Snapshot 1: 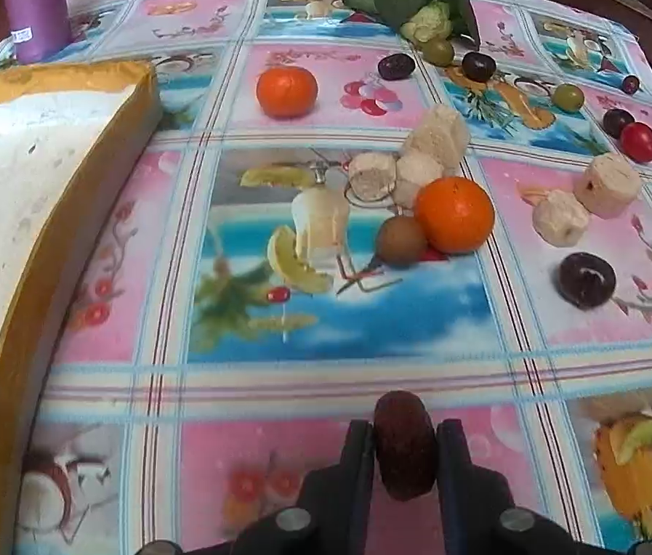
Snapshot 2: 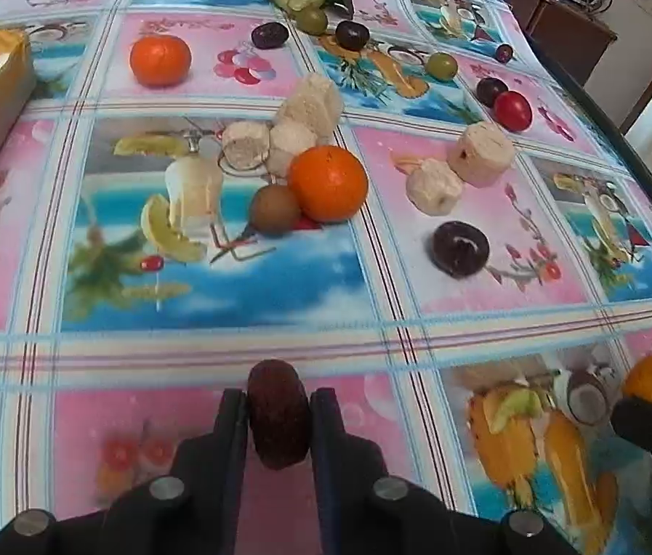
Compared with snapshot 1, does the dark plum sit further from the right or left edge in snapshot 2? right
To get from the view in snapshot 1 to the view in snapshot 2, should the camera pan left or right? right
